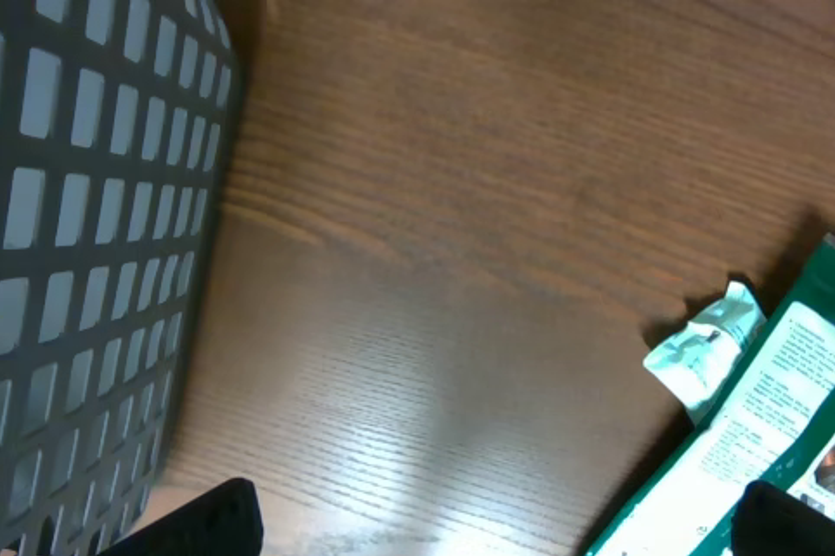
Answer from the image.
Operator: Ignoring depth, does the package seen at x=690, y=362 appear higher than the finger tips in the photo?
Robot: yes
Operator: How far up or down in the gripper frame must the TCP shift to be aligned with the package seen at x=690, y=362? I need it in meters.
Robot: down 0.113 m
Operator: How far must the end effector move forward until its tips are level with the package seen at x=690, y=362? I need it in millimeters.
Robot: 235 mm
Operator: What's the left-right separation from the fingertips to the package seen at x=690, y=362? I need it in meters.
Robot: right 0.127 m
